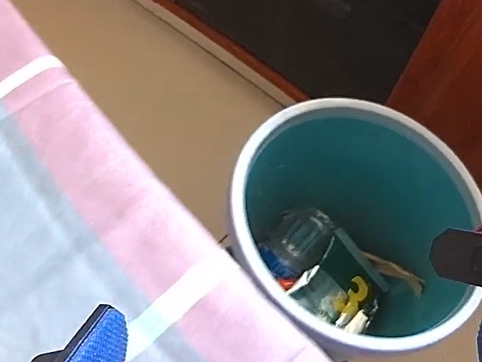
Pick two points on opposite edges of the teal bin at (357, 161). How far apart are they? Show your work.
Actual size: about 23.1 cm
Opposite edges: (262, 126), (461, 325)
Size in the image = sqrt((461 - 262)^2 + (325 - 126)^2) = 281 px
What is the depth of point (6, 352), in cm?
18.4
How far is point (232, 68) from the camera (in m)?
1.012
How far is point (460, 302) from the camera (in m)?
0.340
